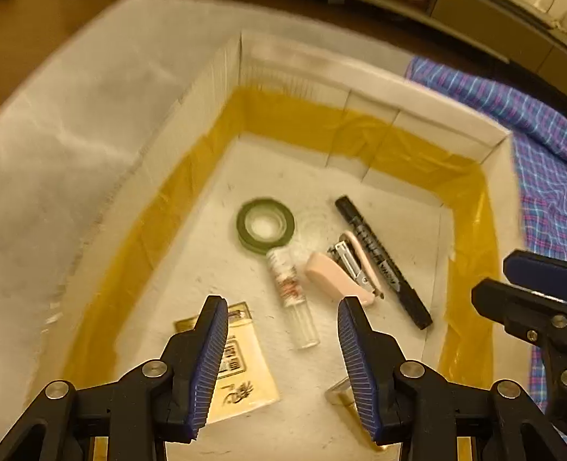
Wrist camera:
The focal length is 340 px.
**How far is the point at (496, 197) from me, looking through this camera?
Options: 22.2cm | 5.3cm | 2.6cm | 10.8cm**
22.2cm

**How far is the point at (401, 274) from me, looking through this camera?
Options: 27.5cm | 46.3cm**
27.5cm

**How far is the point at (23, 343) from me, looking through this camera?
Options: 14.2cm | 21.6cm**
21.6cm

**How far is the point at (303, 353) from me, looking through this camera?
Options: 15.7cm | 6.2cm | 9.9cm | 25.0cm**
25.0cm

**How far is the point at (367, 67) from me, looking through this camera?
Options: 22.0cm | 41.9cm**
22.0cm

